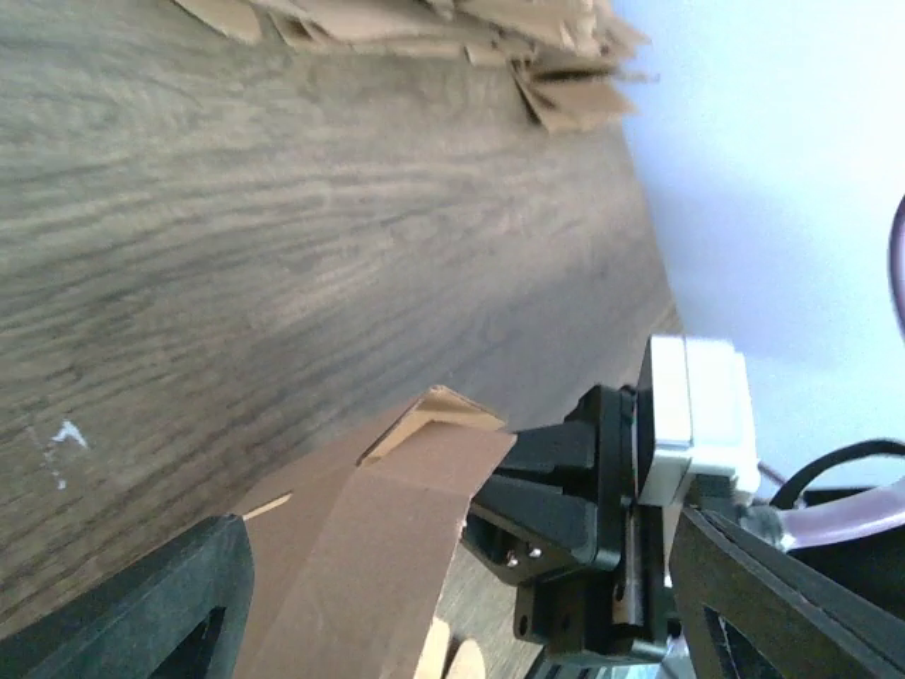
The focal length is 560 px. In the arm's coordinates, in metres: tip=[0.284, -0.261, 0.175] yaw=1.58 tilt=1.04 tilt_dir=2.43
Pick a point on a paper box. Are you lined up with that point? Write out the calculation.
Paper box: at (357, 524)
Where the gripper would land if it went straight down: (362, 539)
Gap right in the picture: about 0.002 m
Gap up in the picture: about 0.003 m
Picture right, in the arm's axes = (cos(yaw), sin(yaw)) = (cos(1.58), sin(1.58)) = (-0.009, 1.000)
Picture up, in the arm's axes = (-sin(yaw), cos(yaw)) = (-1.000, -0.009)
Move = gap right * picture right + gap up * picture up = 0.002 * (-0.009, 1.000) + 0.003 * (-1.000, -0.009) = (-0.003, 0.002) m
Goal = tip + move = (0.284, -0.261) + (-0.003, 0.002) = (0.281, -0.259) m
Distance to move = sqrt((-0.003)^2 + 0.002^2) = 0.004 m
Lined up (within 0.02 m)? 0.004 < 0.02, so yes
